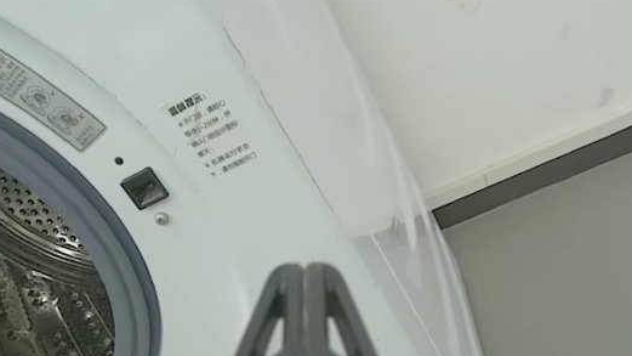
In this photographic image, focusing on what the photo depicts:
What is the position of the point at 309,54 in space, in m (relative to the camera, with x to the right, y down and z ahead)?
(-0.006, -0.100, 0.503)

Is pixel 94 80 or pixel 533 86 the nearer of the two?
pixel 94 80

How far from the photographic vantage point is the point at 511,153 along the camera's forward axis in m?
0.98

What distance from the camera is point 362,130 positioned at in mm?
613

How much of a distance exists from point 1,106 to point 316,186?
0.19 metres

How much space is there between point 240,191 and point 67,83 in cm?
11.3

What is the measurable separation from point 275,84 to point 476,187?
704 mm

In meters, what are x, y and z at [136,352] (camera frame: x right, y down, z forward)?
(-0.132, 0.128, 0.424)

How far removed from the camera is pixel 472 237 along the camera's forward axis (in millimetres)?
987

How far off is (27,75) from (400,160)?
592 millimetres

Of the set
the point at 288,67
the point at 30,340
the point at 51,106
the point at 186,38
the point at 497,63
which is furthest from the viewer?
the point at 497,63

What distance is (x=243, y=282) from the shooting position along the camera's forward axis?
1.218 feet

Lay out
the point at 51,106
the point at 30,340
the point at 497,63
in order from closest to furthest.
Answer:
the point at 51,106
the point at 30,340
the point at 497,63

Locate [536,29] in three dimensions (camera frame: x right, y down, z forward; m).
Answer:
(0.314, -0.210, 0.893)

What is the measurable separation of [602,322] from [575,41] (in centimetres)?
40.8

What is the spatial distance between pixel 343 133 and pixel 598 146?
622 mm

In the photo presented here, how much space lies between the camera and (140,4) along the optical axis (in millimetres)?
298

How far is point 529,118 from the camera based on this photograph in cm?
95.0

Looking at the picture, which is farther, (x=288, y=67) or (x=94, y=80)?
(x=288, y=67)

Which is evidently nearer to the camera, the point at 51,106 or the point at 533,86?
the point at 51,106

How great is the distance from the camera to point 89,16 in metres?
0.30

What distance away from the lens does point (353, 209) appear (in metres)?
0.40

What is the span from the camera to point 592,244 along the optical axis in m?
0.84
